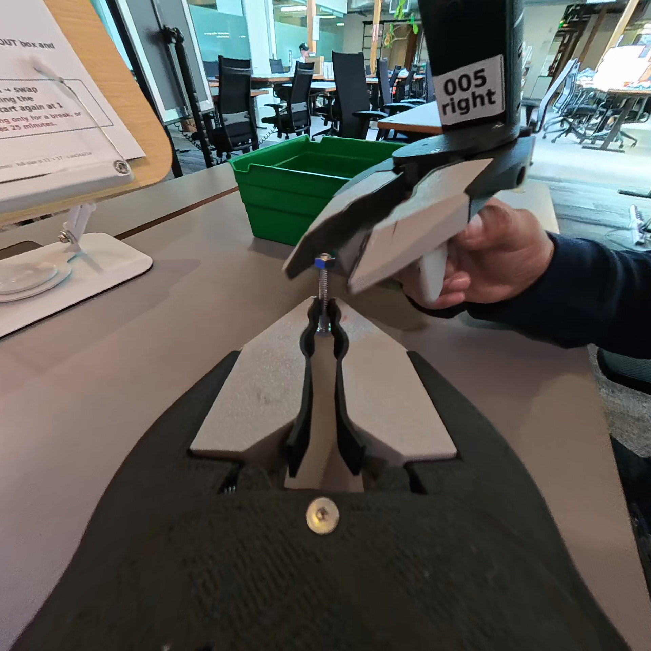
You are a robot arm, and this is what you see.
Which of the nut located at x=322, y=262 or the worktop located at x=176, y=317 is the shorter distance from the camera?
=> The nut
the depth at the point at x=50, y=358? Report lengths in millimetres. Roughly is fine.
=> Approximately 239 millimetres
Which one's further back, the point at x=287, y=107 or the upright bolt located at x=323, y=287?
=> The point at x=287, y=107
